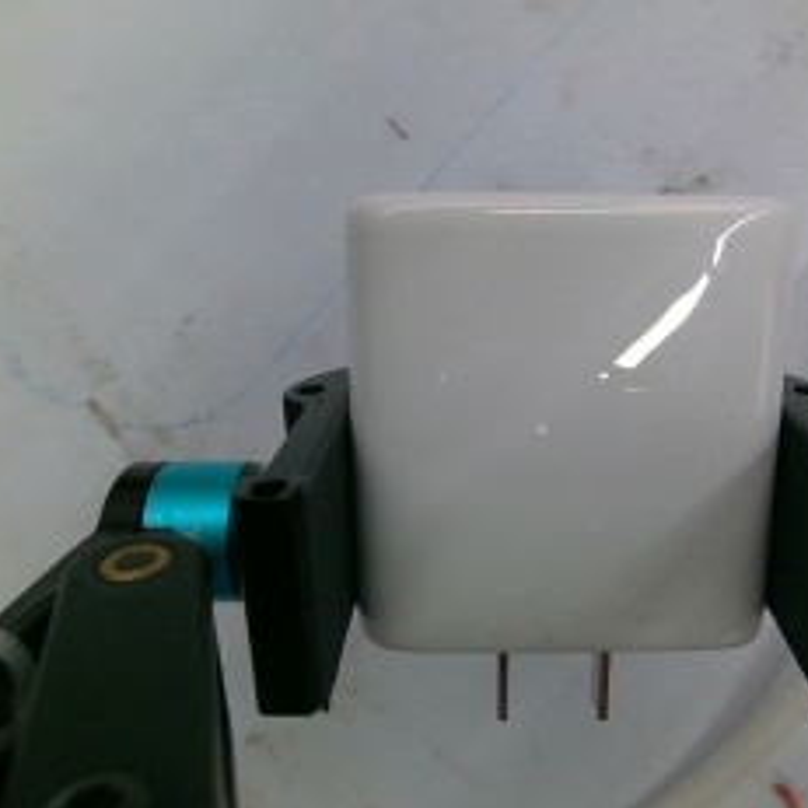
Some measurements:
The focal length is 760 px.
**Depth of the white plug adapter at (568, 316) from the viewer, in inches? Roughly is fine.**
3in

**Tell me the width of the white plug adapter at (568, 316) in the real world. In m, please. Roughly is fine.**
0.05m

